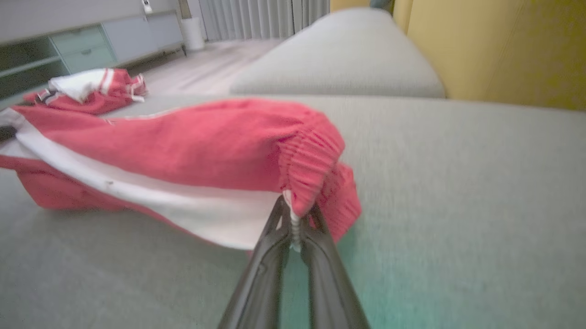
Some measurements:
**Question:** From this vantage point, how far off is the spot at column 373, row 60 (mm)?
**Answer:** I'd estimate 576 mm.

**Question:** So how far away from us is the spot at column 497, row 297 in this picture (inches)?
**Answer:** Close to 4.5 in.

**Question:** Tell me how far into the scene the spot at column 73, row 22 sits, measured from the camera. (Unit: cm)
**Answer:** 185.9 cm.

